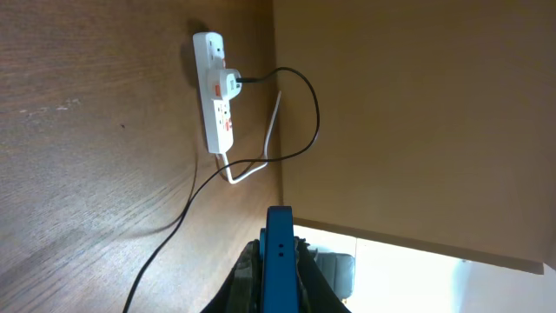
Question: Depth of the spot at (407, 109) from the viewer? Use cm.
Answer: 75 centimeters

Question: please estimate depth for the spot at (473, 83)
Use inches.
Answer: 27 inches

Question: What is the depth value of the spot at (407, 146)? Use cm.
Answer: 78 centimeters

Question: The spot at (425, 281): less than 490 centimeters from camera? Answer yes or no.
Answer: yes

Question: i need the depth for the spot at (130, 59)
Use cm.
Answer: 34 centimeters

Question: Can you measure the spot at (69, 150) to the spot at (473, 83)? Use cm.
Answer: 80 centimeters

